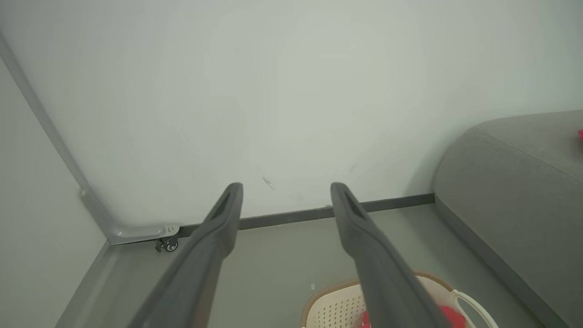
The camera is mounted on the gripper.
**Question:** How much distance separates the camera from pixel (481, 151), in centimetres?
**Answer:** 51.2

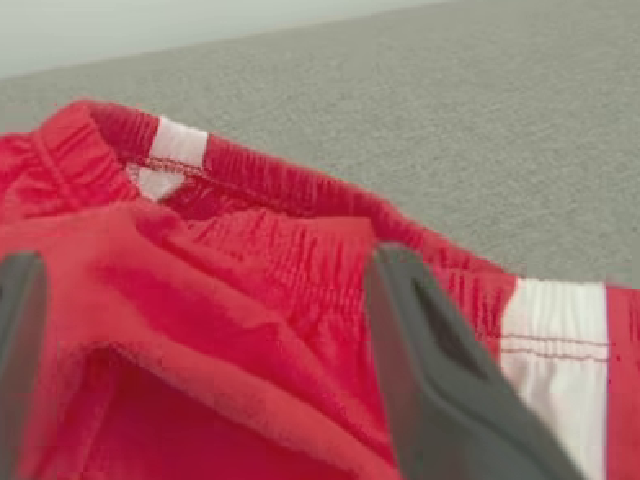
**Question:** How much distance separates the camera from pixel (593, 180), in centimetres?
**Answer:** 30.9

